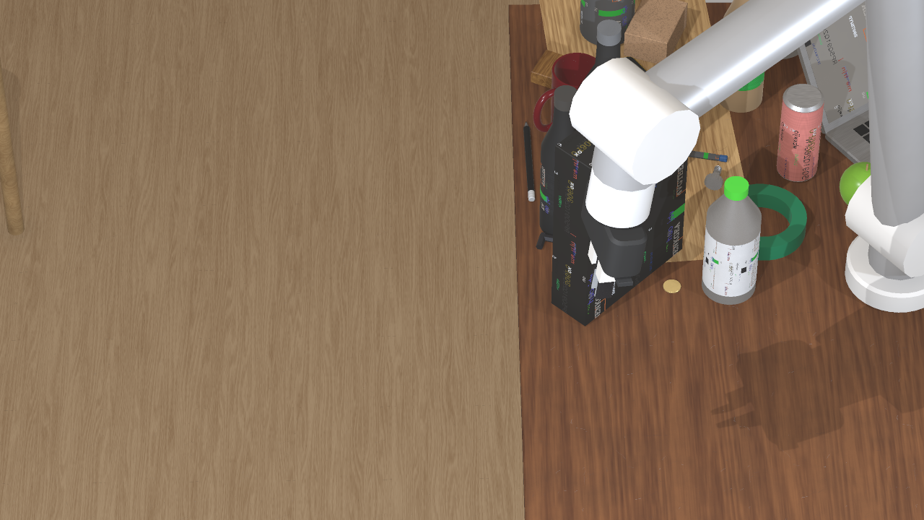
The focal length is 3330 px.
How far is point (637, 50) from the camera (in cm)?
450.0
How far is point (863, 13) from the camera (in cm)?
440.0
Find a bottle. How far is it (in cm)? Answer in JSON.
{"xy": [731, 245], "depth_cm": 412.2}
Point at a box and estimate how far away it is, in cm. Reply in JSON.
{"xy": [655, 29], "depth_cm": 449.0}
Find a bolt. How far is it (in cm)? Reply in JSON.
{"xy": [714, 179], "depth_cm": 432.5}
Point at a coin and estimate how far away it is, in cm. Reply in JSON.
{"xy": [671, 286], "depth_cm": 422.0}
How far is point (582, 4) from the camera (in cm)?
450.0
